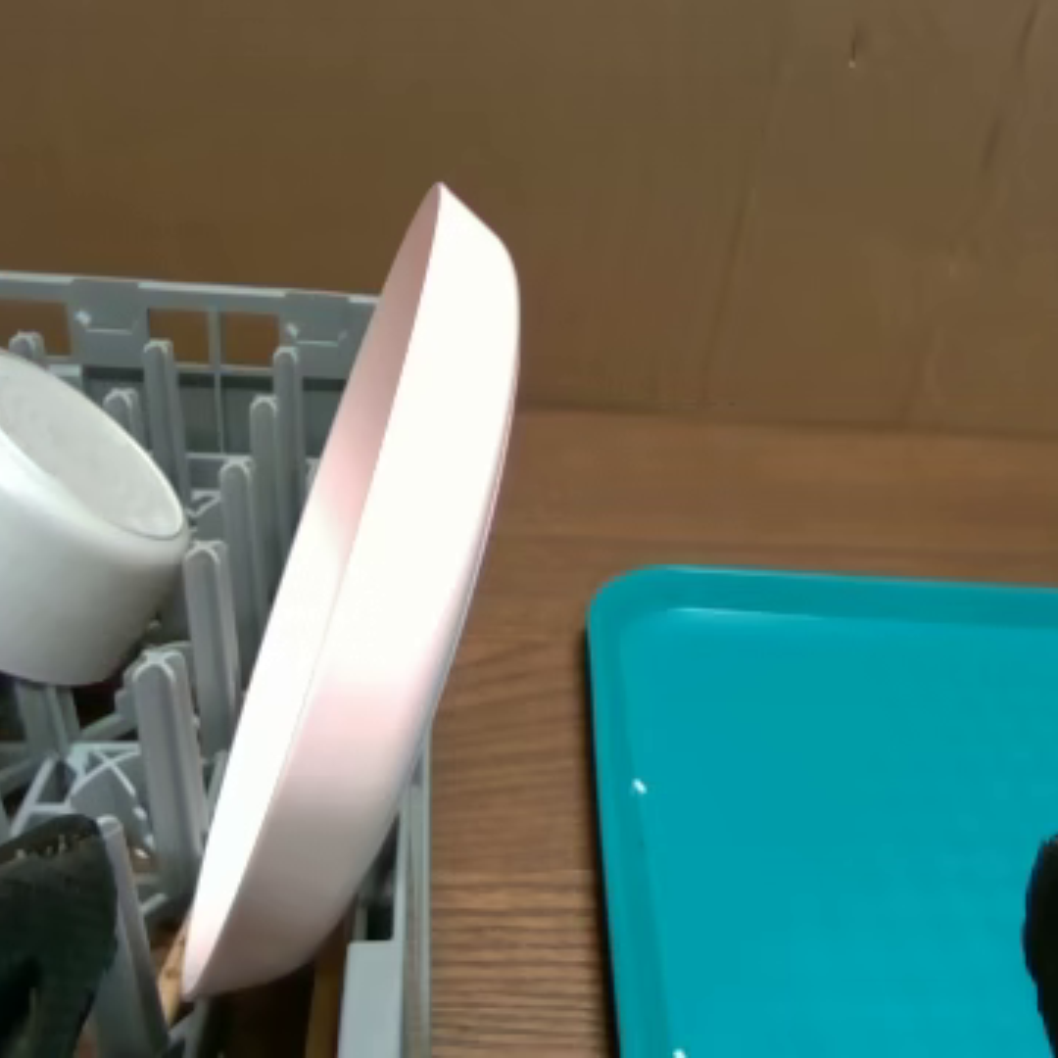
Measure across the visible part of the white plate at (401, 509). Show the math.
Real size ≈ 14.1 cm
Opposite edges: (252, 983), (488, 229)
Apparent size = √((488 - 252)² + (983 - 229)²) = 790 px
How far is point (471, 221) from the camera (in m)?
0.178
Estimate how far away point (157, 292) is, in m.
0.436
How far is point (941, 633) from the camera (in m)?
0.438
